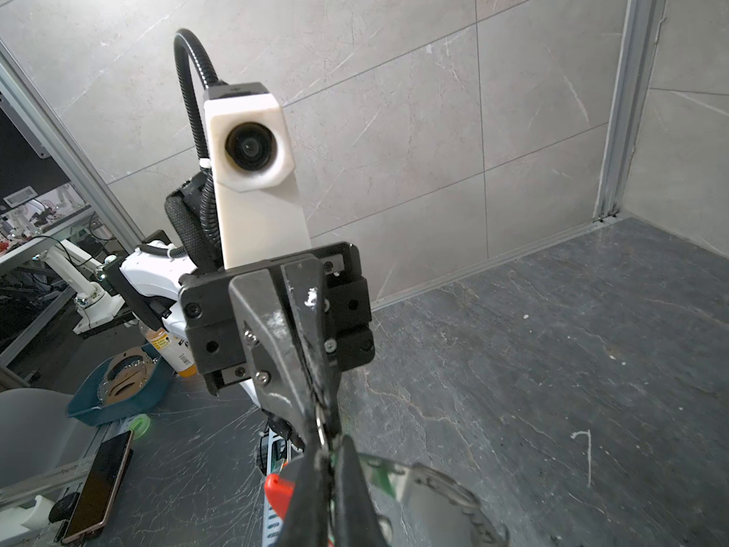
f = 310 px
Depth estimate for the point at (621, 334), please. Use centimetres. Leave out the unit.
53.0
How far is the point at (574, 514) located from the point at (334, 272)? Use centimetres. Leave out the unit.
41.6
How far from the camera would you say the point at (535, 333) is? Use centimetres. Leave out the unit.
56.7
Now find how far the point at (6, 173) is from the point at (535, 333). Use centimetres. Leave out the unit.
104.6
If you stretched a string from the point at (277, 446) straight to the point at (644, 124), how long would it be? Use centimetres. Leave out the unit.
91.4
